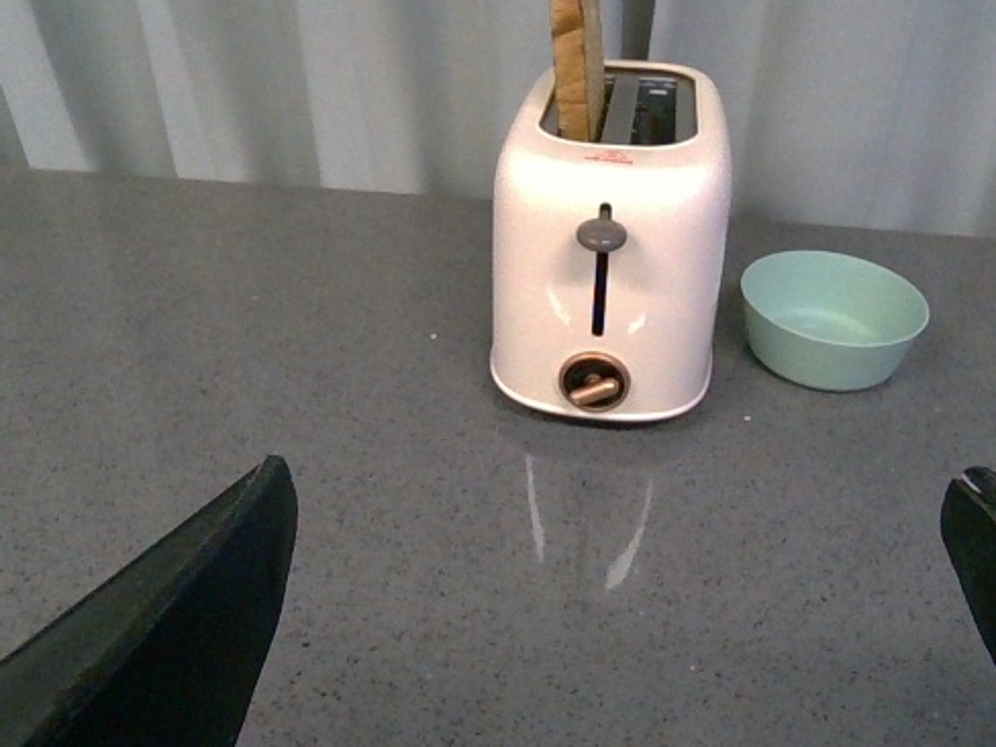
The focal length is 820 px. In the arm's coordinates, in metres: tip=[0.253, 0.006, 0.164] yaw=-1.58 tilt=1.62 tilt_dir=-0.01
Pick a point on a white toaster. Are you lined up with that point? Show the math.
White toaster: pixel (607, 278)
Going straight down, the gripper lands: below the image
Error right in the image ≈ 0.029 m
Error up in the image ≈ 0.299 m
Image right, in the arm's axes = (cos(yaw), sin(yaw)) = (cos(-1.58), sin(-1.58)) = (-0.009, -1.000)
Image up, in the arm's axes = (-sin(yaw), cos(yaw)) = (1.000, -0.009)
Move = error right × image right + error up × image up = 0.029 × (-0.009, -1.000) + 0.299 × (1.000, -0.009) = (0.299, -0.032) m
Goal = tip + move = (0.253, 0.006) + (0.299, -0.032) = (0.552, -0.026) m
Distance to move = √(0.299² + (-0.032)²) = 0.301 m
Lined up (within 0.02 m)? 0.301 ≥ 0.02, so no
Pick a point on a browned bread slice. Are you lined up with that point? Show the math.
Browned bread slice: pixel (576, 47)
Going straight down, the gripper lands: below the image
Error right in the image ≈ 0.012 m
Error up in the image ≈ 0.383 m
Image right, in the arm's axes = (cos(yaw), sin(yaw)) = (cos(-1.58), sin(-1.58)) = (-0.009, -1.000)
Image up, in the arm's axes = (-sin(yaw), cos(yaw)) = (1.000, -0.009)
Move = error right × image right + error up × image up = 0.012 × (-0.009, -1.000) + 0.383 × (1.000, -0.009) = (0.383, -0.015) m
Goal = tip + move = (0.253, 0.006) + (0.383, -0.015) = (0.636, -0.009) m
Distance to move = √(0.383² + (-0.015)²) = 0.383 m
Lined up (within 0.02 m)? 0.383 ≥ 0.02, so no
